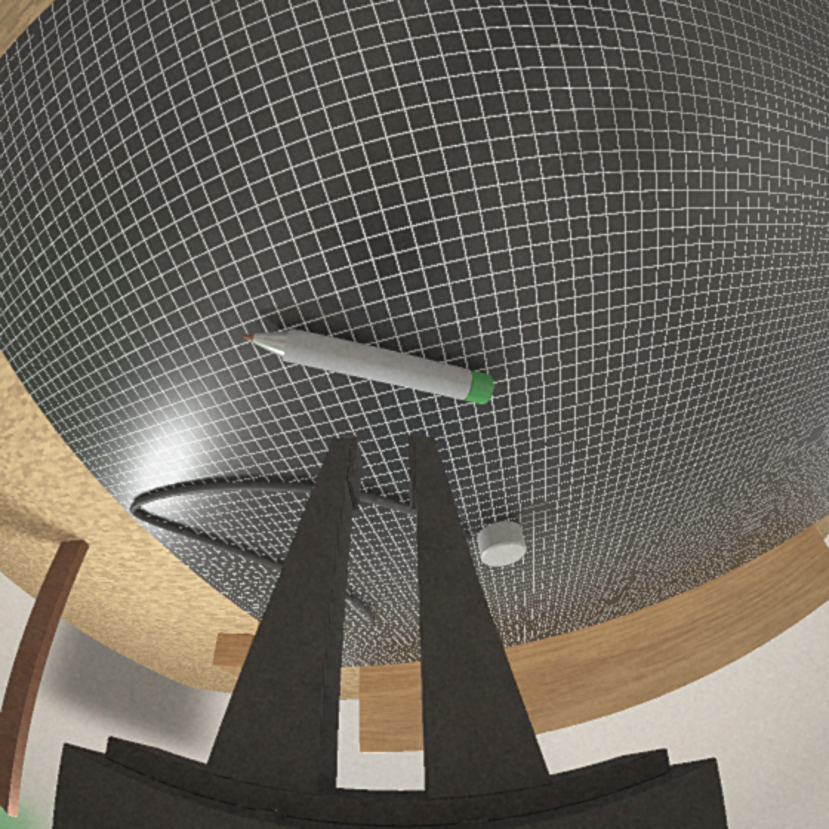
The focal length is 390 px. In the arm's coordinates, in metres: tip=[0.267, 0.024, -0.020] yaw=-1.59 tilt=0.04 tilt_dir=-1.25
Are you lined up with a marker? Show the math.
Marker: pixel (376, 364)
Where the gripper would land: (385, 339)
Error right in the picture ~ -0.005 m
Error up in the picture ~ -0.006 m
Picture right, in the arm's axes = (cos(yaw), sin(yaw)) = (cos(-1.59), sin(-1.59)) = (-0.019, -1.000)
Picture up, in the arm's axes = (-sin(yaw), cos(yaw)) = (1.000, -0.019)
Move = error right * picture right + error up * picture up = -0.005 * (-0.019, -1.000) + (-0.006) * (1.000, -0.019) = (-0.006, 0.005) m
Goal = tip + move = (0.267, 0.024) + (-0.006, 0.005) = (0.261, 0.029) m
Distance to move = sqrt((-0.006)**2 + 0.005**2) = 0.008 m
Lined up (within 0.02 m)? 0.008 < 0.02, so yes
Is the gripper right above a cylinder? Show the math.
Cylinder: pixel (501, 544)
Where the gripper would land: (385, 339)
Error right in the picture ~ 0.076 m
Error up in the picture ~ -0.158 m
Picture right, in the arm's axes = (cos(yaw), sin(yaw)) = (cos(-1.59), sin(-1.59)) = (-0.019, -1.000)
Picture up, in the arm's axes = (-sin(yaw), cos(yaw)) = (1.000, -0.019)
Move = error right * picture right + error up * picture up = 0.076 * (-0.019, -1.000) + (-0.158) * (1.000, -0.019) = (-0.159, -0.073) m
Goal = tip + move = (0.267, 0.024) + (-0.159, -0.073) = (0.108, -0.049) m
Distance to move = sqrt((-0.159)**2 + (-0.073)**2) = 0.175 m
Lined up (within 0.02 m)? 0.175 >= 0.02, so no
